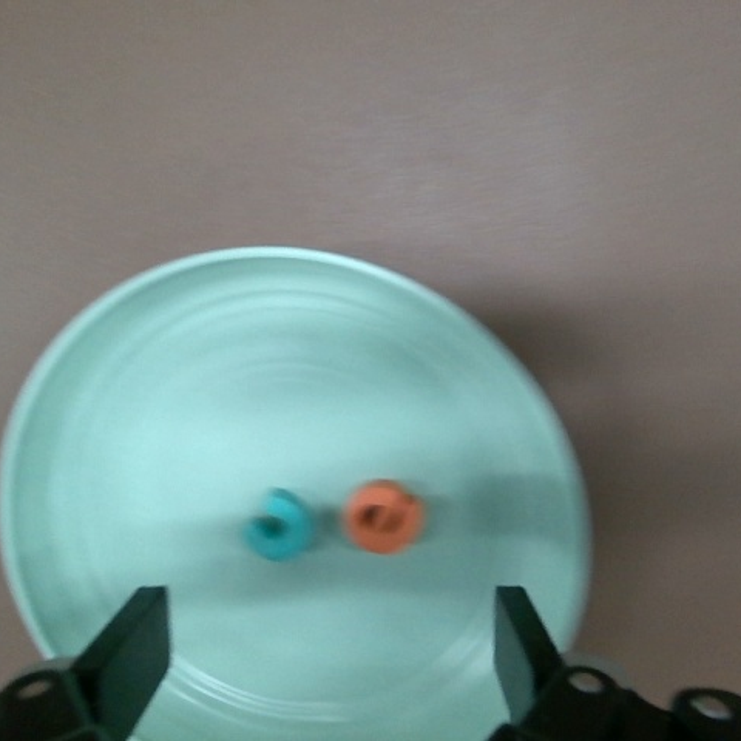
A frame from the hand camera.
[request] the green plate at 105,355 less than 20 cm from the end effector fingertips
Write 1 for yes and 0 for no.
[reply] 1
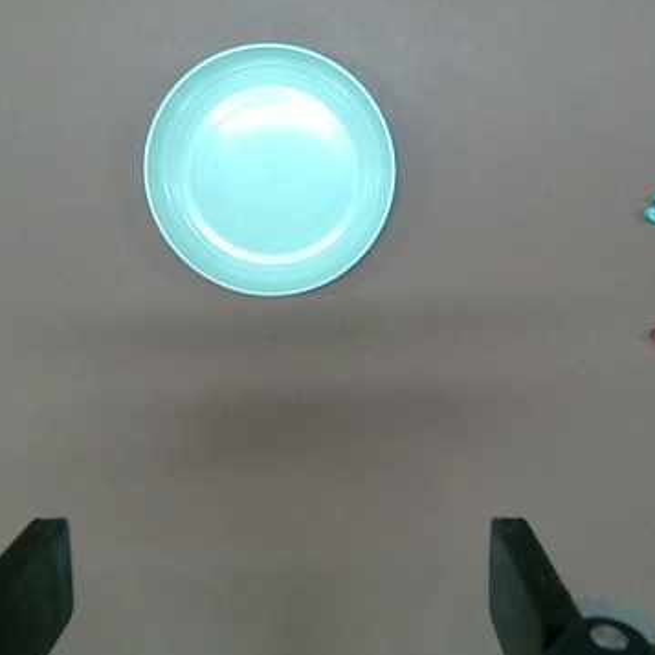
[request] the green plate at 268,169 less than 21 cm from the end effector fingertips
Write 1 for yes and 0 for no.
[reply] 0
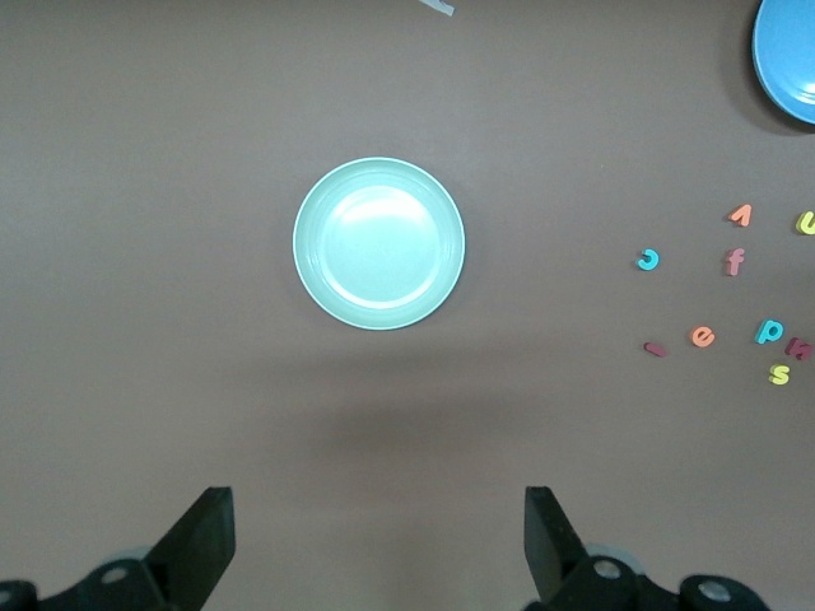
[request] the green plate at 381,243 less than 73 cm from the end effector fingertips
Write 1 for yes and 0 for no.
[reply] 1
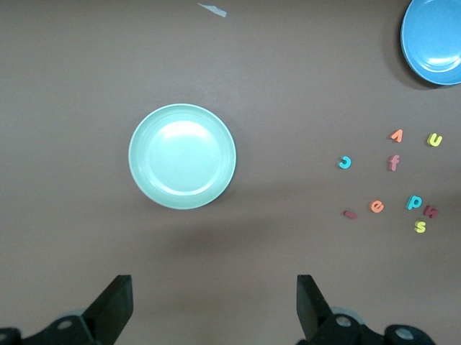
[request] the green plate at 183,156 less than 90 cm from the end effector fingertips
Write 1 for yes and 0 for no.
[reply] 1
